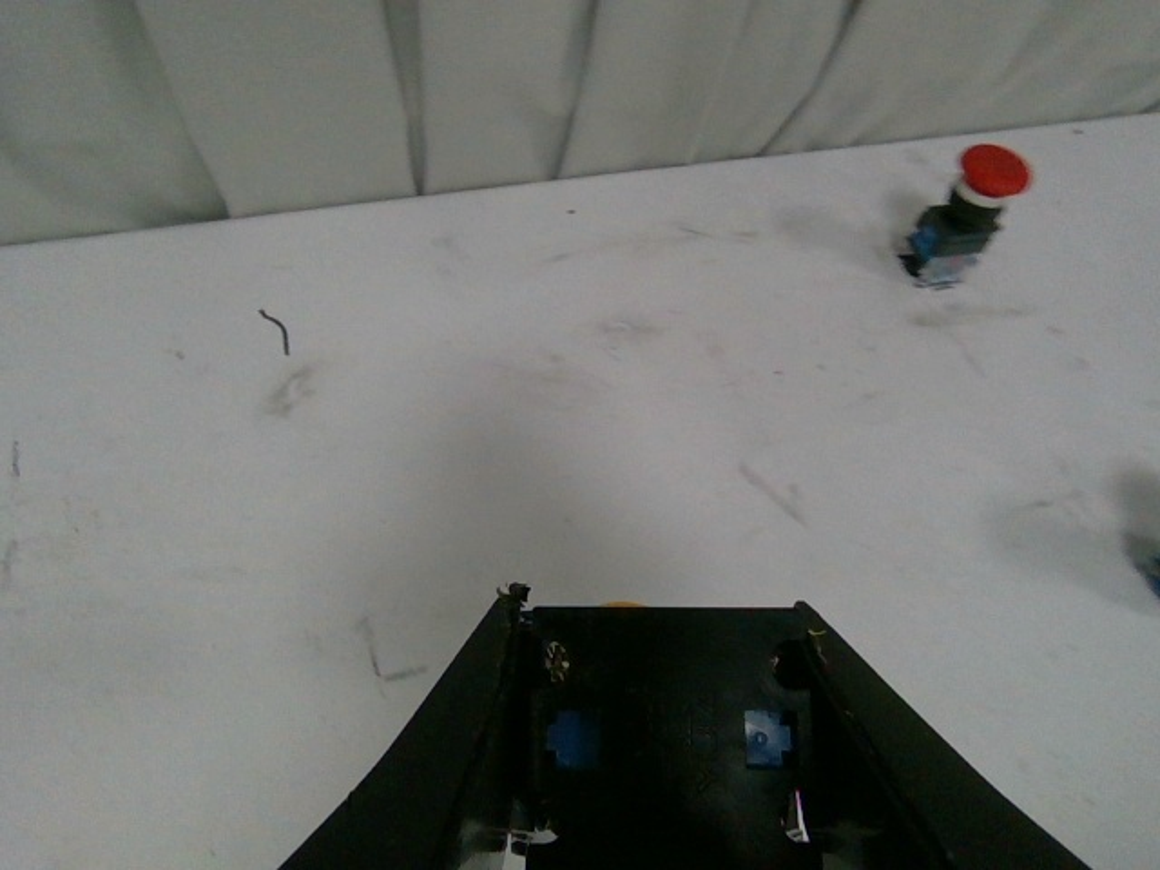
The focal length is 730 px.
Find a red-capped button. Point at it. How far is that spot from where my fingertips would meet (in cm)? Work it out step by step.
Where the fingertips would meet: at (644, 597), depth: about 10.2 cm
Red-capped button: at (997, 173), depth: about 37.5 cm
Forward = object depth - fingertip depth = 37.5 - 10.2 = 27.3 cm
Right of the fingertips: about 20.9 cm
Down from the fingertips: about -16.4 cm
Total distance = sqrt(forward^2 + right^2 + down^2) = sqrt(27.3^2 + 20.9^2 + (-16.4)^2) = 38.1 cm
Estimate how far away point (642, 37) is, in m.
0.358
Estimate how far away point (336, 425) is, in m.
0.345
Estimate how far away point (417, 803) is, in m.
0.063
